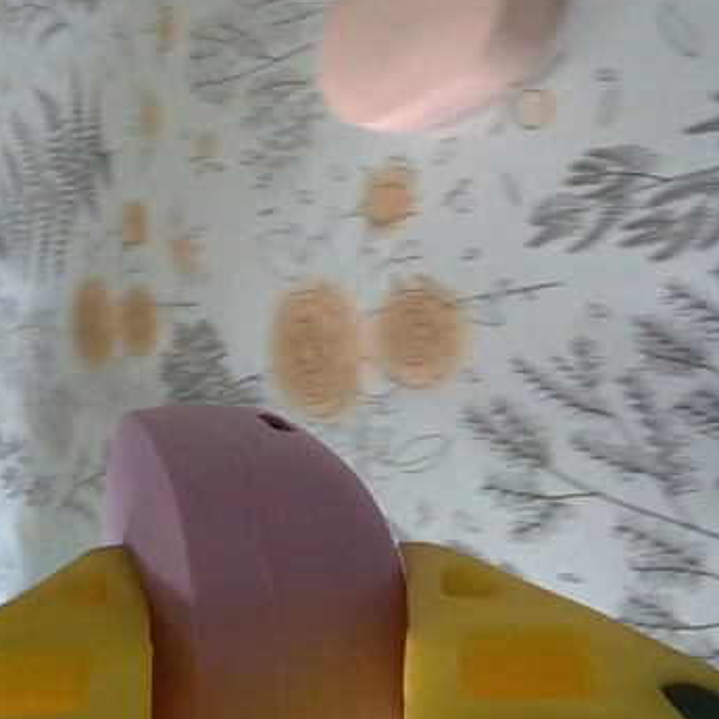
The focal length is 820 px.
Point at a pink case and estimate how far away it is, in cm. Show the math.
Location: (263, 549)
Edge pixels: (149, 598), (403, 598)
Apparent size = 403 − 149 = 254 px
Actual size ≈ 2.6 cm
Depth = focal length × actual size ÷ apparent size = 820 × 2.6 ÷ 254 = 8.4 cm
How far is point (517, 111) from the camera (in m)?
0.190
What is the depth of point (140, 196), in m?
0.327
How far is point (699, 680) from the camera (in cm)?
6.4
